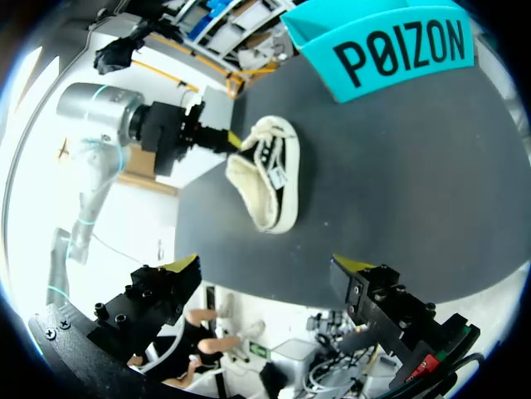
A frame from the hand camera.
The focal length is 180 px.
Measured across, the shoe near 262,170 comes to 13.6 cm.
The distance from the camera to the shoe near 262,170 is 28.7 cm.
